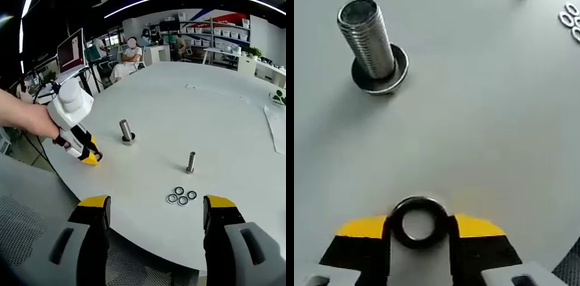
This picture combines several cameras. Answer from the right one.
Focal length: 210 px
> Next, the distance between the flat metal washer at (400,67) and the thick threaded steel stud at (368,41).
around 1.7 inches
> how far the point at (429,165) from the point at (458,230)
around 1.9 inches
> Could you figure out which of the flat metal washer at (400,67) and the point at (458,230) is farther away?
the flat metal washer at (400,67)
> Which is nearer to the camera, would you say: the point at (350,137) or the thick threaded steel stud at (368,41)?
the thick threaded steel stud at (368,41)
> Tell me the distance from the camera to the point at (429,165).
around 5.2 inches
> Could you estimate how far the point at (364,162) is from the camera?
around 5.1 inches
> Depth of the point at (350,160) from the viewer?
around 5.1 inches
